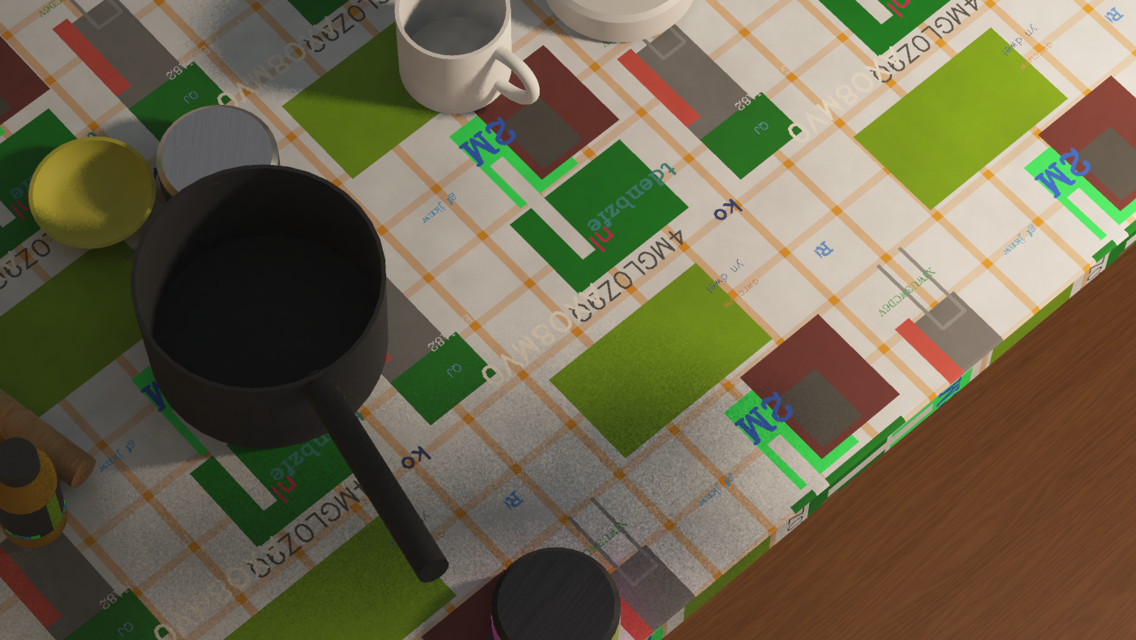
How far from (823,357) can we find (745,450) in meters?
0.089

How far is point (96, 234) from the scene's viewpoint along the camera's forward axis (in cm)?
255.7

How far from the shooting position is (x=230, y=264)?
254.7cm

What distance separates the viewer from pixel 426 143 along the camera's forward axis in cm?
259.5

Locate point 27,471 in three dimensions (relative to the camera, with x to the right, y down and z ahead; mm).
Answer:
(-349, 98, 2377)

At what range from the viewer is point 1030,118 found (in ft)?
8.545

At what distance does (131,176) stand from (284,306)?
0.149m

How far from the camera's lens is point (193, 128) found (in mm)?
2559

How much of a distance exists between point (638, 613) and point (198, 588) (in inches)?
11.53

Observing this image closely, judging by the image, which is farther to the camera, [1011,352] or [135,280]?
[1011,352]

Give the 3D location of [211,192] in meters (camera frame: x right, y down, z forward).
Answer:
(-0.242, -0.086, 2.490)

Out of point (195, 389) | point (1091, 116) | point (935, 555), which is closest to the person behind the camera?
point (195, 389)

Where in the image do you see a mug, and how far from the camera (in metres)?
[459,54], 2.622 metres

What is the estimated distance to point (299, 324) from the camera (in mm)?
2527

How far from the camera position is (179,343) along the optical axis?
8.267 feet

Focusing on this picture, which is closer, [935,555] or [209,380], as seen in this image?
[209,380]

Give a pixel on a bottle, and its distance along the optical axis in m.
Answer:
(29, 495), 2.393 m

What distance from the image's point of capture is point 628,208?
2.572 meters

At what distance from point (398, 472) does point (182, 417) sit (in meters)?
0.152
